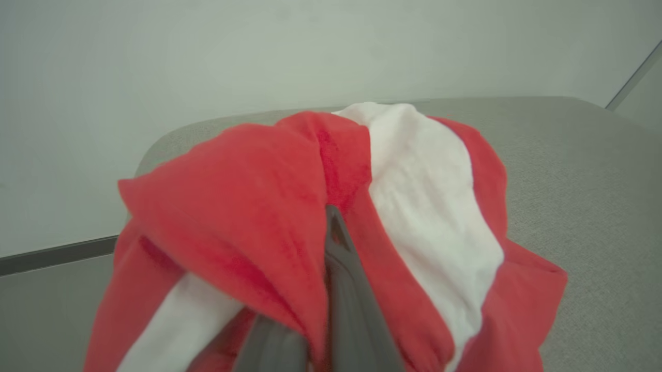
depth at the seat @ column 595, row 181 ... 309 mm
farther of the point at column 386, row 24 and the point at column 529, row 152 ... The point at column 386, row 24
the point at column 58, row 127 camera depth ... 347 mm
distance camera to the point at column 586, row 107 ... 475 mm
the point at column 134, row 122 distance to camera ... 377 mm
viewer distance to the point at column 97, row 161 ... 402 mm
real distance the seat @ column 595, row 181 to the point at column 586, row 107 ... 286 mm
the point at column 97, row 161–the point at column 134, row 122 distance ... 102 mm
